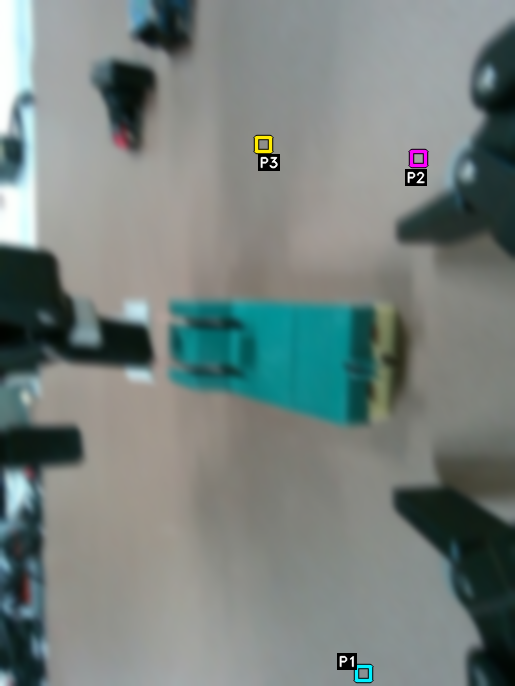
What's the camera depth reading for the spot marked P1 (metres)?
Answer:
0.180
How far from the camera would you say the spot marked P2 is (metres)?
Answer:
0.154
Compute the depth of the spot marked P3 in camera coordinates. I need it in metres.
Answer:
0.224
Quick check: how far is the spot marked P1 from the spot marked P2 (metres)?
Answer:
0.216
